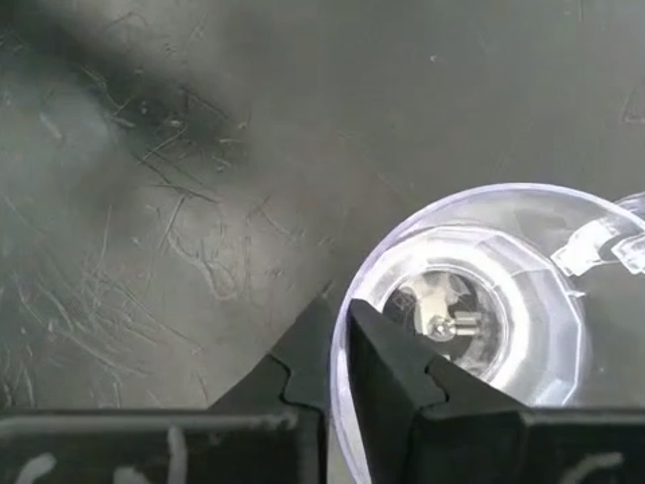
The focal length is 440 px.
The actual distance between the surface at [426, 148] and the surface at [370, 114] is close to 23 millimetres.
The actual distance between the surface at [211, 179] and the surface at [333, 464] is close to 107 millimetres.
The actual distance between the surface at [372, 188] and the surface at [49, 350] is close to 133 millimetres.
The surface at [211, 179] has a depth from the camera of 155 millimetres.
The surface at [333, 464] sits 145 millimetres from the camera.
